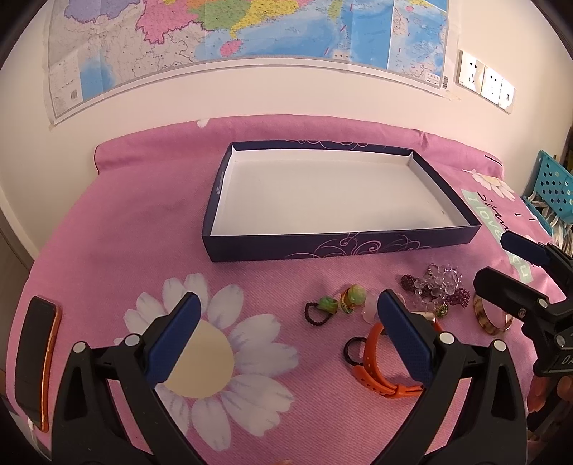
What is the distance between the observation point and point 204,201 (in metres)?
0.241

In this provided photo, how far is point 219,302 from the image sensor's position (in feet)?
0.508

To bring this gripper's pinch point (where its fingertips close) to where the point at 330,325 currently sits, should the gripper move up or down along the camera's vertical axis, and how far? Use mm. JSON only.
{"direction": "down", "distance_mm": 33}

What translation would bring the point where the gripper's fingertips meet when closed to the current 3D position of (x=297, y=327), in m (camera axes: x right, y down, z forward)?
(0.006, 0.034, 0.014)

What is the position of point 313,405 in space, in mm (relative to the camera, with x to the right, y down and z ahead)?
(16, 109, 105)

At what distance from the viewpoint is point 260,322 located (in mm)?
146

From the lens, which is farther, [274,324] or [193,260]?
[193,260]

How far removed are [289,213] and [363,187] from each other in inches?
4.32

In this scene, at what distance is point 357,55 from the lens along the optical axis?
0.279m

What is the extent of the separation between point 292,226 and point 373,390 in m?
0.160

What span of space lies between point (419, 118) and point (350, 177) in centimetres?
26.2

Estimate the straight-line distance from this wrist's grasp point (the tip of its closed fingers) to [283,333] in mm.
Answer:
38

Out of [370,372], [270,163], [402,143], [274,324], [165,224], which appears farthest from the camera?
[402,143]

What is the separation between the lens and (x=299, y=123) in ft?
1.159

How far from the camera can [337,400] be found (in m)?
0.106

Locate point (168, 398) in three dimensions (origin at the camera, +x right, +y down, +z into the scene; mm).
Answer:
(-79, 111, 97)

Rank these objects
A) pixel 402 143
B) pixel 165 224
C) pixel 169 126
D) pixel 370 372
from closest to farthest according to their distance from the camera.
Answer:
1. pixel 370 372
2. pixel 165 224
3. pixel 169 126
4. pixel 402 143

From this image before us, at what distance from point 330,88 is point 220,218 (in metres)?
0.300

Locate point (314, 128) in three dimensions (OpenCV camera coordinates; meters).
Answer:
(0.047, -0.181, 0.357)

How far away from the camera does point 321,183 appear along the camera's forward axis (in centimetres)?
27.0

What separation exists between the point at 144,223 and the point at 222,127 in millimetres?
223

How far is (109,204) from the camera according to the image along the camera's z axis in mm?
236

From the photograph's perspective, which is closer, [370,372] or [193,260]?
[370,372]

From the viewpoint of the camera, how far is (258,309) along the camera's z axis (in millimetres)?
153

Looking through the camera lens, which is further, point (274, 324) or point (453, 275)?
point (453, 275)

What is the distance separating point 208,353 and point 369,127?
1.369 ft

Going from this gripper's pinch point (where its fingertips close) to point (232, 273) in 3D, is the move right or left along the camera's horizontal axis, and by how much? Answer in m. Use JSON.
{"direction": "left", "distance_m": 0.046}
